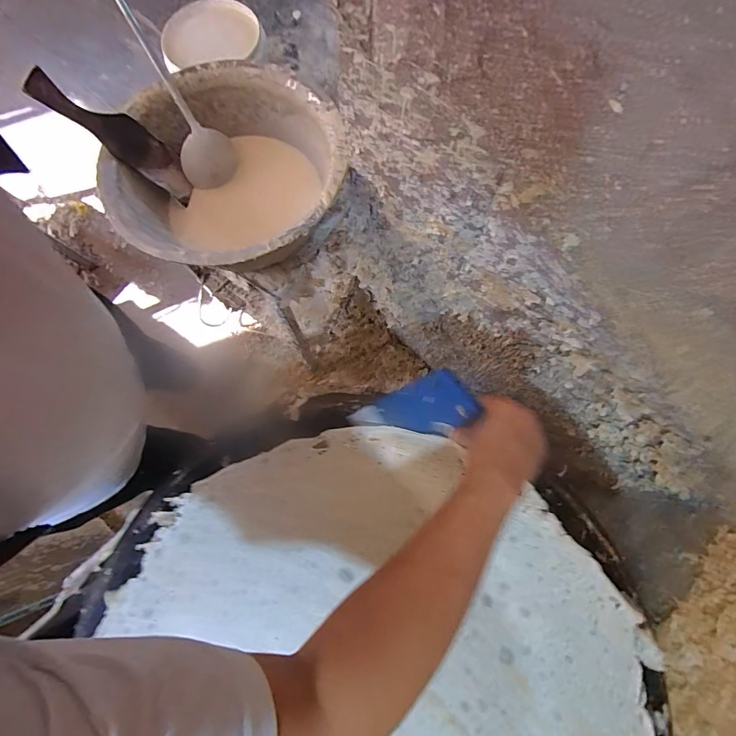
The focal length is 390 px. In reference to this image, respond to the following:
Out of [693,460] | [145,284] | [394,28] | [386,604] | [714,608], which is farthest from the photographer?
[145,284]

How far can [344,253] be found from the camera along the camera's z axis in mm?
1104

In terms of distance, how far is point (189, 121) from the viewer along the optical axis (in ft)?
2.43

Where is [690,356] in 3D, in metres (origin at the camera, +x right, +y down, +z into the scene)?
(0.354, -0.012, 0.431)

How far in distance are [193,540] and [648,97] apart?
58.1 cm

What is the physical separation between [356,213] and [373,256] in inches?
4.63

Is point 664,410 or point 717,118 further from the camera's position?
point 664,410

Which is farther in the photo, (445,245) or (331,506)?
(445,245)

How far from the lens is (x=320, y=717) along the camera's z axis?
8.26 inches

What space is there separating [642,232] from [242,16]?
4.456ft

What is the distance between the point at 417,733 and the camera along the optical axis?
401mm

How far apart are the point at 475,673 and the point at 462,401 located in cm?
28.3

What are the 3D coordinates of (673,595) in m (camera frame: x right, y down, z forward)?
(0.432, 0.321, 0.555)

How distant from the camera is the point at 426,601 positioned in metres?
0.25

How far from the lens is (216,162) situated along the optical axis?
765mm

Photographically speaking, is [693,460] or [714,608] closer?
[714,608]

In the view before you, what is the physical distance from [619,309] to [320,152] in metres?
0.64

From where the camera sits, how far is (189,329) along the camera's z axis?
1322 millimetres

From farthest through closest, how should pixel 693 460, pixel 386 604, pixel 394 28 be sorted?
pixel 693 460
pixel 394 28
pixel 386 604

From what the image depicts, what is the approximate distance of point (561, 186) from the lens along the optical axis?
15.53 inches

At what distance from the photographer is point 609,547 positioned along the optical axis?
451mm

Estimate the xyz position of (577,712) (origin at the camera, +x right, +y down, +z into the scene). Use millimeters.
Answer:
(210, 345, 394)

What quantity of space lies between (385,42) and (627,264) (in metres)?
0.35
